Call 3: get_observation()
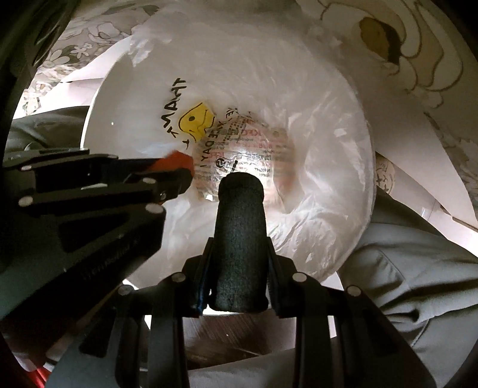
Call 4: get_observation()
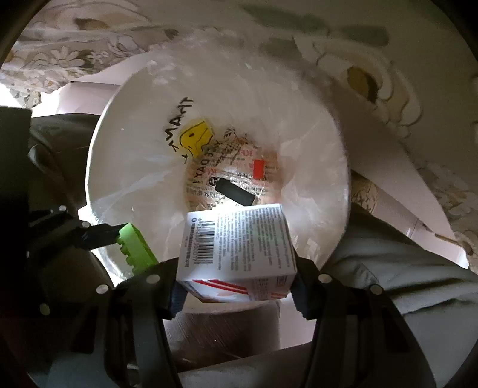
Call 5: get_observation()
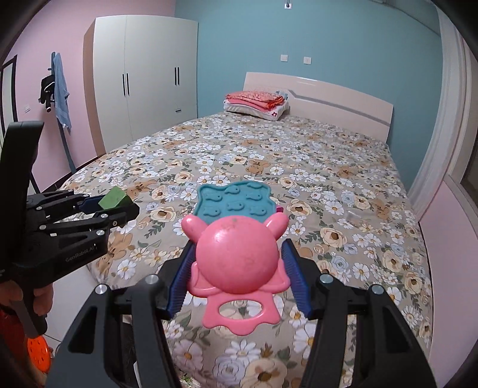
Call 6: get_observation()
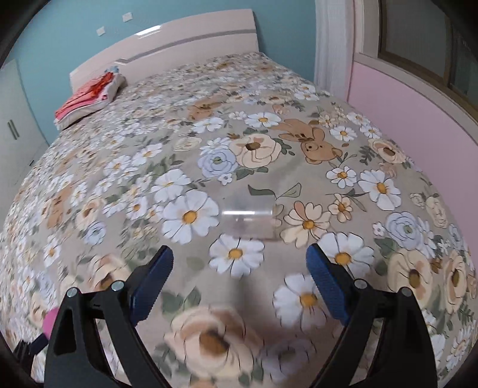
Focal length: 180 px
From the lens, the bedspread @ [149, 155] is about 34.6 cm away.
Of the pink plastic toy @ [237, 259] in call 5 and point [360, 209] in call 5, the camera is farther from point [360, 209] in call 5.
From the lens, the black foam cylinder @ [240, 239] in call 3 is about 9.4 cm away.
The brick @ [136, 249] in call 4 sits 12.1 cm from the camera.
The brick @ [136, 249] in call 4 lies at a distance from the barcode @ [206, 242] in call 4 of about 7.5 cm.
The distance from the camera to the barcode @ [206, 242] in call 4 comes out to 8.7 cm.
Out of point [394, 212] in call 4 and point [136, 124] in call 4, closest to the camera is point [136, 124] in call 4.
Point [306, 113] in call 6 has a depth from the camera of 38.4 cm.
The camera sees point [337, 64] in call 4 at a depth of 7.6 cm.
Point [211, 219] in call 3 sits 30.1 cm from the camera.
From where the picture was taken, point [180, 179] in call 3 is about 11.2 cm away.
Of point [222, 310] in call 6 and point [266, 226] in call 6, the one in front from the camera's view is point [222, 310] in call 6.
